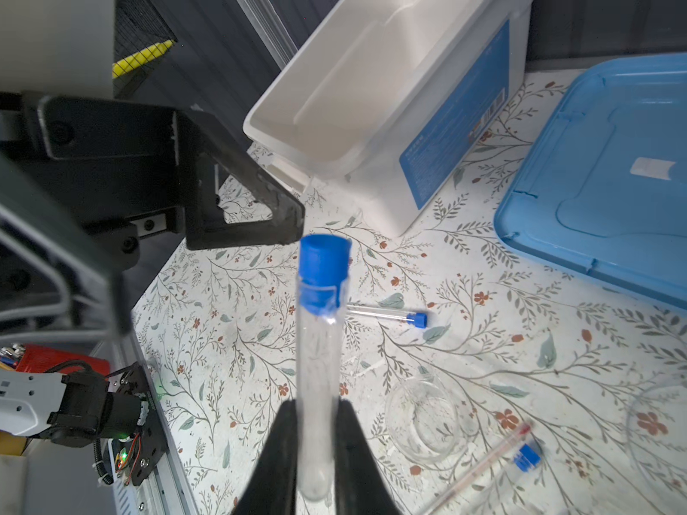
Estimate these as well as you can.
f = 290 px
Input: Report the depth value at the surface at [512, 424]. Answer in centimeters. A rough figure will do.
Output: 27 centimeters
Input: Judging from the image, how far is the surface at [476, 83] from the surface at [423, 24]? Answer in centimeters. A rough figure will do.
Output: 20 centimeters
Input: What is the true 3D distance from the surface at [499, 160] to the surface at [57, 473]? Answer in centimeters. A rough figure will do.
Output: 93 centimeters
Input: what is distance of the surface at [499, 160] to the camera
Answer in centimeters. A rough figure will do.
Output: 38 centimeters
